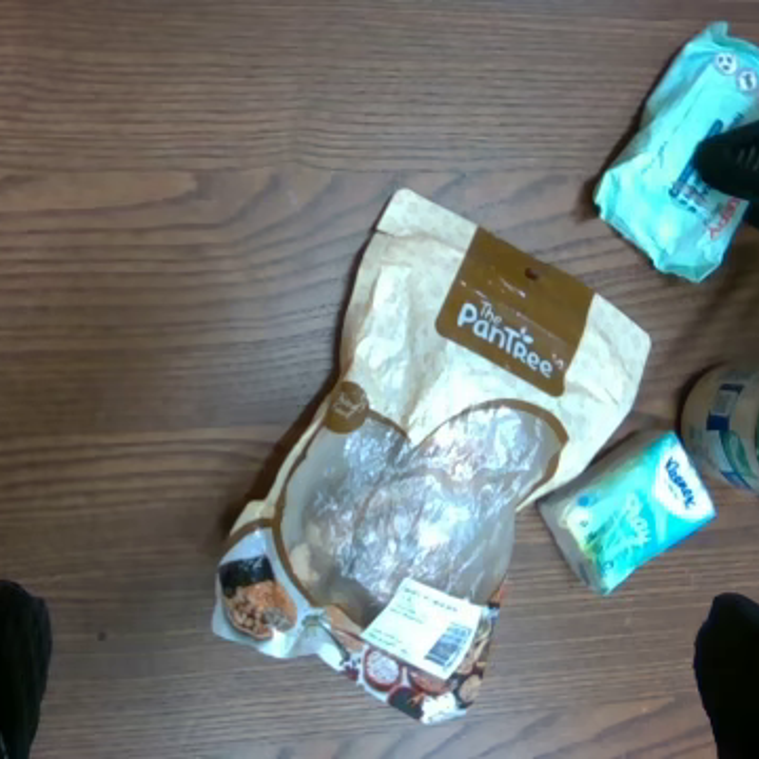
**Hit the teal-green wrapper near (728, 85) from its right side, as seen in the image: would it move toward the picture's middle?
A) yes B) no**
A

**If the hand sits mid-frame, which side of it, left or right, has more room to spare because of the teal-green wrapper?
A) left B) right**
A

